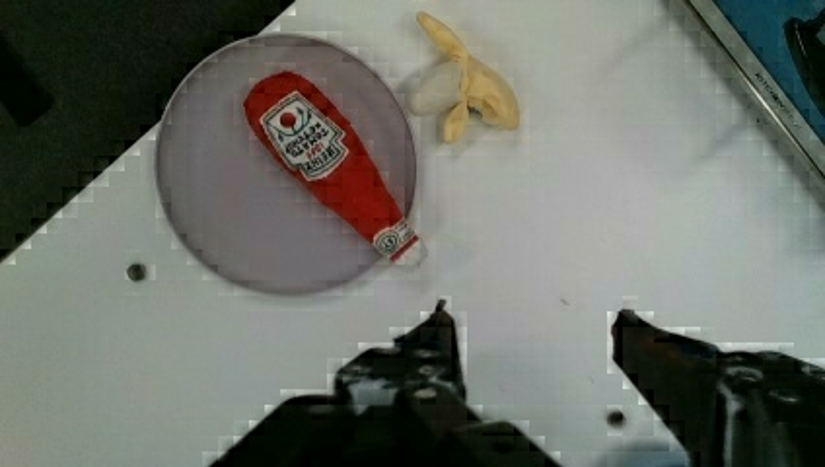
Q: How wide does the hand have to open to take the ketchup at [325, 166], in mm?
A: 62 mm.
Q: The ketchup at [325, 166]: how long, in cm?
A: 21.8 cm.
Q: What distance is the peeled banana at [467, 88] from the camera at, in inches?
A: 21.8 in.
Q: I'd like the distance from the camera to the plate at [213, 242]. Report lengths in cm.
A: 56.5 cm.
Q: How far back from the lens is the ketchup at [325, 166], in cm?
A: 53.2 cm.
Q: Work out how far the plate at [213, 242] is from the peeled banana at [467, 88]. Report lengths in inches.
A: 10.9 in.
